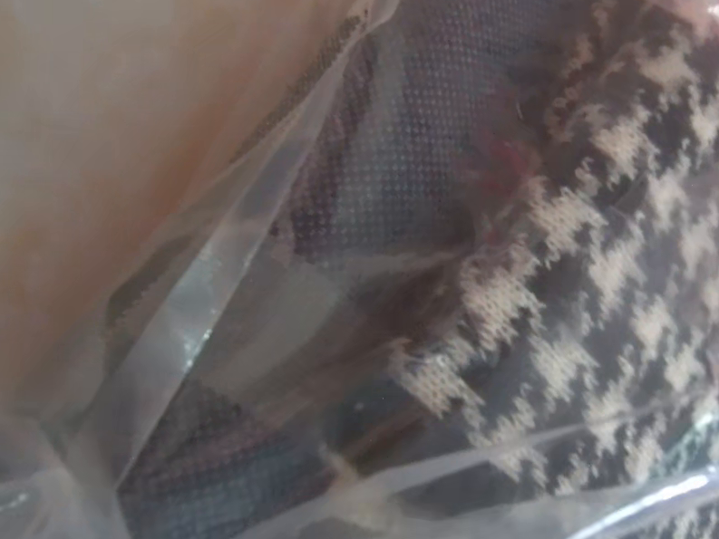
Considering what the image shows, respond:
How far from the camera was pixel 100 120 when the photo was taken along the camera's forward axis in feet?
0.658

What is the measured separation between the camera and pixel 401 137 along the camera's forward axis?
0.443ft

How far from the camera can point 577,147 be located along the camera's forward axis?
129mm

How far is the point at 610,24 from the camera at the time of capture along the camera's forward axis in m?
0.142

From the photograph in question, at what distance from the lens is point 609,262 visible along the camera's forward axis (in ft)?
0.416

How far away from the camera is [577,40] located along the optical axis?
14.2cm

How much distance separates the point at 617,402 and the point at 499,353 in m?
0.033

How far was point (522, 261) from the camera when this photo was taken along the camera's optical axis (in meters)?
0.122

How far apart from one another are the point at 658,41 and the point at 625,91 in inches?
0.73

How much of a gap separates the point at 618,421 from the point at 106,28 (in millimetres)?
173

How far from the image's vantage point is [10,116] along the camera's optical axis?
0.619 feet

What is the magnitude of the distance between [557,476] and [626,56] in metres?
0.093

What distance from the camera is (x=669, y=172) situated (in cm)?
13.2

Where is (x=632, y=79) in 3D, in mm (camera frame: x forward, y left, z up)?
(135, -63, 42)

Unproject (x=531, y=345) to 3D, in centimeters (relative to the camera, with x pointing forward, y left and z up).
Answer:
(12.0, -3.5, -1.5)

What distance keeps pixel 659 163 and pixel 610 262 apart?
0.026 m

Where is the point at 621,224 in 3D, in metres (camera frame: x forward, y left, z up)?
(0.128, -0.058, 0.010)
